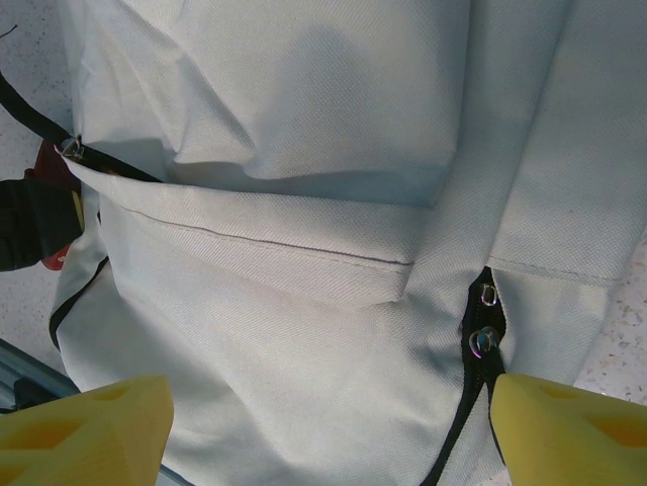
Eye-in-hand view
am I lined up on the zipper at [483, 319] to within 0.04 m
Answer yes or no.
No.
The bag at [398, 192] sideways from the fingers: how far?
Looks like 2.4 cm right.
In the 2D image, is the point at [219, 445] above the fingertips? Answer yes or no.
No.
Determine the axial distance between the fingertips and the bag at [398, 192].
Approximately 6.4 cm.
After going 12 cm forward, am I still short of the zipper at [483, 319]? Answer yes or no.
No.
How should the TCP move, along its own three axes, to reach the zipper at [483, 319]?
Shift 6.4 cm right, 2.7 cm down and 6.6 cm forward.
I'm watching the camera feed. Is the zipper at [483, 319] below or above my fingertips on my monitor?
The zipper at [483, 319] appears above the fingertips in the photo.
